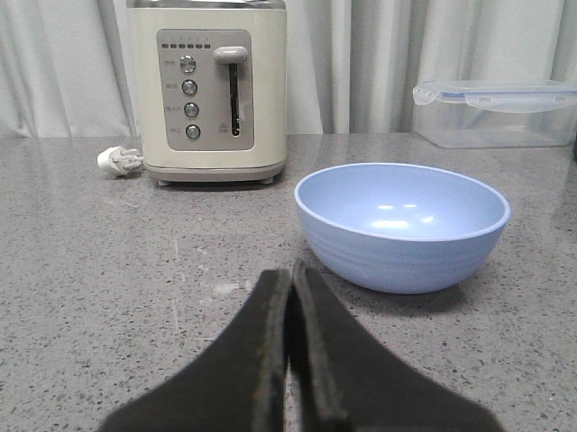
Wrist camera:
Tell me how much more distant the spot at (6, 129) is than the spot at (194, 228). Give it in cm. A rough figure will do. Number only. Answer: 29
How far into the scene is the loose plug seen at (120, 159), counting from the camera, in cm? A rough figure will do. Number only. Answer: 48
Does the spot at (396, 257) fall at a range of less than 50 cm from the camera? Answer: Yes.
